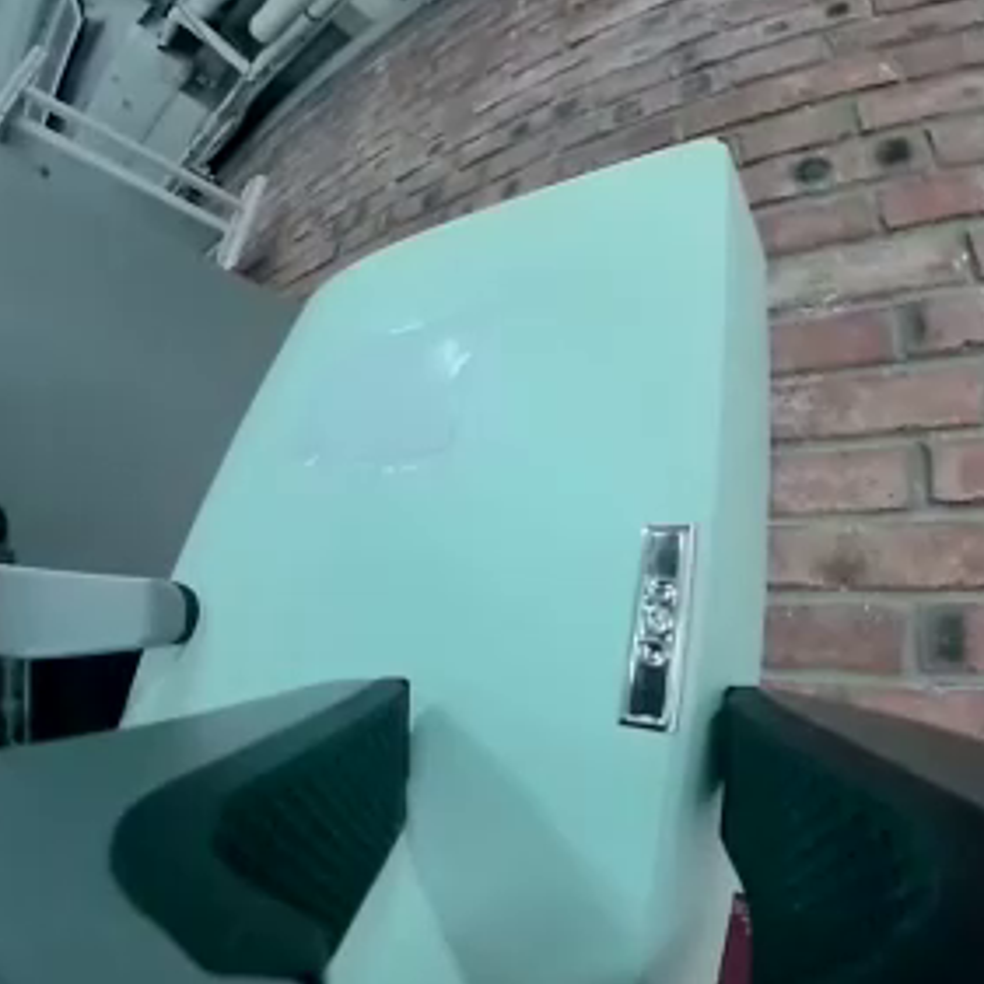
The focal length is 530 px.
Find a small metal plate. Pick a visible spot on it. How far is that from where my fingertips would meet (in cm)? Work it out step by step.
Where the fingertips would meet: at (531, 675), depth ≈ 10.7 cm
Small metal plate: at (663, 583), depth ≈ 9.2 cm
Ahead = object depth - fingertip depth = 9.2 - 10.7 = -1.5 cm
Right of the fingertips ≈ 2.5 cm
Down from the fingertips ≈ -2.5 cm
Straight-line distance = sqrt(ahead^2 + right^2 + down^2) = sqrt((-1.5)^2 + 2.5^2 + (-2.5)^2) = 3.8 cm
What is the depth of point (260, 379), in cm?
59.3
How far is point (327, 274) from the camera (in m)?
0.910
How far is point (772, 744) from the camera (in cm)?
7.0
